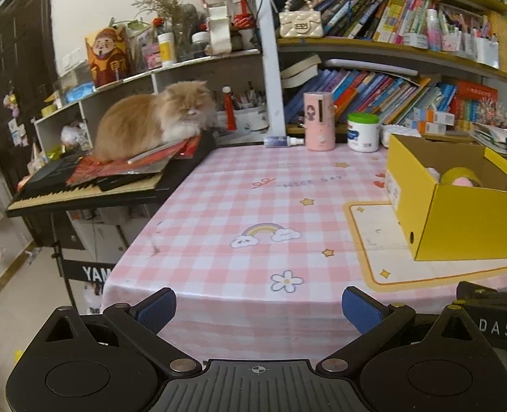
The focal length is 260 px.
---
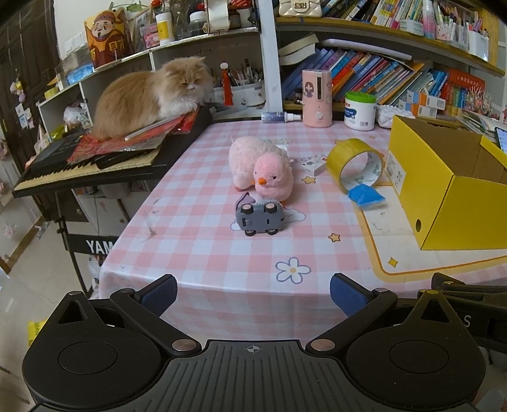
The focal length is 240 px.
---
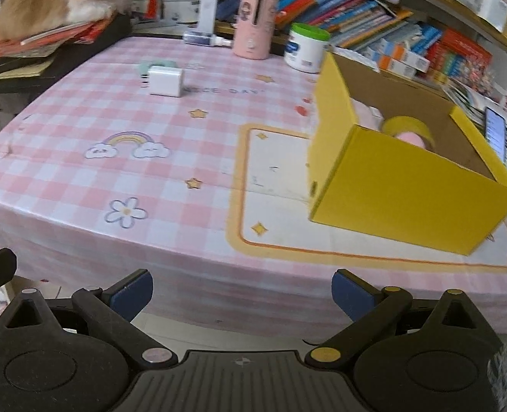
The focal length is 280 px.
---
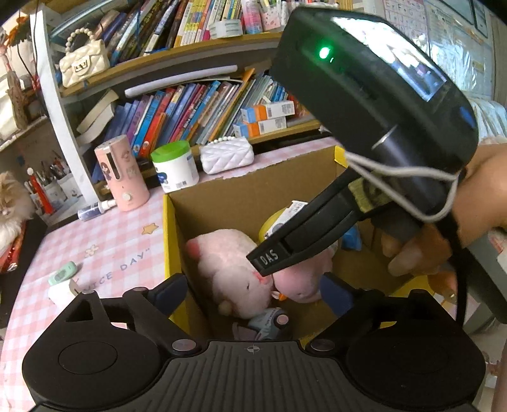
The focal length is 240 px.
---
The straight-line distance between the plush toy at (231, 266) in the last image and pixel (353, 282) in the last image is 150 millimetres.
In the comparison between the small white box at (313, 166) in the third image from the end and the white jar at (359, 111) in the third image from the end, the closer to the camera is the small white box.
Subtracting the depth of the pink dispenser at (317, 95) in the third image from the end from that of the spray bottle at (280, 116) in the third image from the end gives 97 millimetres.
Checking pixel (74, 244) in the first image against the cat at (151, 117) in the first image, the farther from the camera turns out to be pixel (74, 244) in the first image.
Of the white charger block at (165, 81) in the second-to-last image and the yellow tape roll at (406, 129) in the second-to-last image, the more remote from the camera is the white charger block.
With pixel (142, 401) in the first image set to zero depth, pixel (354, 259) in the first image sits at 280 millimetres.
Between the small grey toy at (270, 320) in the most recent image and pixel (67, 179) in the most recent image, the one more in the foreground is the small grey toy at (270, 320) in the most recent image.
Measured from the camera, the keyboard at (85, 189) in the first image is 665 millimetres away.
